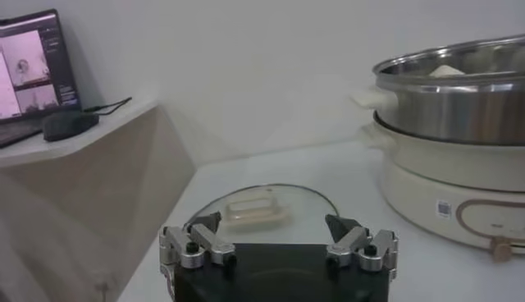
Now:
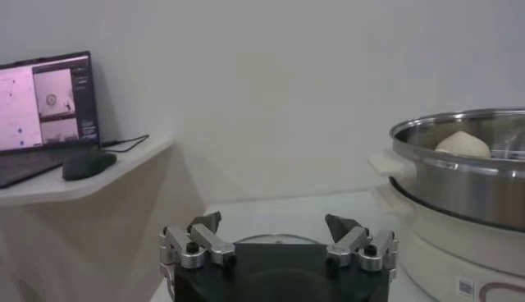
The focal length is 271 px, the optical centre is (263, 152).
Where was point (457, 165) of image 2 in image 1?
[438, 88]
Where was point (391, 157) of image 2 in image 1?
[374, 91]
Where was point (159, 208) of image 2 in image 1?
[151, 172]
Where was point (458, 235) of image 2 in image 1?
[438, 158]
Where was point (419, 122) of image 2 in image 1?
[403, 60]
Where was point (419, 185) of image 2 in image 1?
[401, 115]
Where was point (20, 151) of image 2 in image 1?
[1, 122]
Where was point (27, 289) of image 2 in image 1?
[30, 260]
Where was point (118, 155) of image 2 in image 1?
[101, 116]
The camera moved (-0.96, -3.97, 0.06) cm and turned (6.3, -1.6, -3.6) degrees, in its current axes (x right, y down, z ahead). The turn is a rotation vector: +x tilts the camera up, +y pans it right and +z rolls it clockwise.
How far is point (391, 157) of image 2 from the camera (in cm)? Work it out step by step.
Match in image 1: (374, 91)
Lens distortion: small
With the camera's turn undone = (374, 91) rotated by (-6.3, 1.6, 3.6) degrees = (384, 128)
Shift in y = 128 − 157 = -29 px
Pixels from centre = 128 − 152 = -24 px
Depth = (focal length × move down − pixels from centre × move ahead) / shift = (271 × (-3.97) − (-24) × 0.06) / (-29) = (-1075.87 − (-1.44)) / (-29) = -1074.43 / (-29) = 37.0 cm
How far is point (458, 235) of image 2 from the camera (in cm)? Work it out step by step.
Match in image 1: (438, 158)
Lens distortion: small
With the camera's turn undone = (438, 158) rotated by (-6.3, 1.6, 3.6) degrees = (449, 200)
Shift in y = 200 − 235 = -35 px
Pixels from centre = 200 − 152 = 48 px
Depth = (focal length × move down − pixels from centre × move ahead) / shift = (271 × (-3.97) − 48 × 0.06) / (-35) = (-1075.87 − 2.88) / (-35) = -1078.75 / (-35) = 30.8 cm
